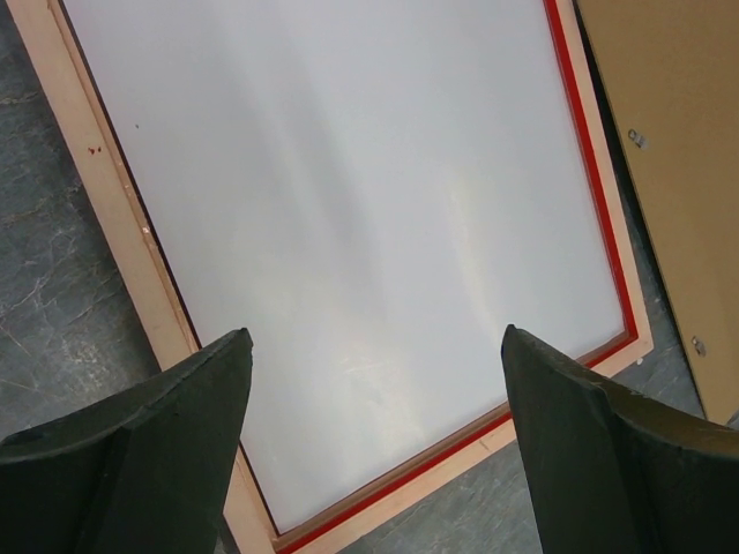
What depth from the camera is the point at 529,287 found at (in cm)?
36.3

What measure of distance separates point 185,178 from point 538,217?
9.56 inches

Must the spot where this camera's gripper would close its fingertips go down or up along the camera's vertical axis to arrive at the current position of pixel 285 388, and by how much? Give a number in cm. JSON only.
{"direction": "down", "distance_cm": 4.6}

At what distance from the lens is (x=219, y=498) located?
12.0 centimetres

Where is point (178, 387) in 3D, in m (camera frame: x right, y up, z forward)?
(-0.037, -0.022, 0.099)

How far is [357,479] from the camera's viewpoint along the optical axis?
1.017 ft

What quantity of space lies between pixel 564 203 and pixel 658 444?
1.104 ft

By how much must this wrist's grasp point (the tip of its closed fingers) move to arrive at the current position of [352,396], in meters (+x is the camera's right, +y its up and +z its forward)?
(-0.013, -0.055, 0.159)

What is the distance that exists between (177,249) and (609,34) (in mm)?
356

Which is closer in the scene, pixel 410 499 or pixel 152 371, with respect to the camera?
pixel 152 371

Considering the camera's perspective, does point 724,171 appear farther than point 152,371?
Yes

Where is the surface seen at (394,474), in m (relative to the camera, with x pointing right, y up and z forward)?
(0.016, -0.125, 0.315)

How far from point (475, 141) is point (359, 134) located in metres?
0.086

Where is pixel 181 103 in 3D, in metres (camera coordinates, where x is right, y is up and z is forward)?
(-0.099, 0.092, 0.267)

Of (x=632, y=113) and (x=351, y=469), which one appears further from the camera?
(x=632, y=113)

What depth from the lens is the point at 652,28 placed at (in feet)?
1.321

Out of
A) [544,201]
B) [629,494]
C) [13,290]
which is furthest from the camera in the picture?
[544,201]

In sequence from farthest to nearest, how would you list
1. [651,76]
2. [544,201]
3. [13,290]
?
[651,76] → [544,201] → [13,290]

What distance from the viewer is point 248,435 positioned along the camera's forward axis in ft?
0.931

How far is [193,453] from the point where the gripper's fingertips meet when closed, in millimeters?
63

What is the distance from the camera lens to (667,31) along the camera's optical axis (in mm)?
409

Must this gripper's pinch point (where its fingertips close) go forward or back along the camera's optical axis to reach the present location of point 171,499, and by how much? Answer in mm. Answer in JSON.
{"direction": "back", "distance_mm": 57}

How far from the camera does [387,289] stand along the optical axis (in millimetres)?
318

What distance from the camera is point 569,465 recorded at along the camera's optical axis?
0.097 metres

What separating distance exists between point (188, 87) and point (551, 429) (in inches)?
9.84

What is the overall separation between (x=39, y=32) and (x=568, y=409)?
268 millimetres

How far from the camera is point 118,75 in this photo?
25.4cm
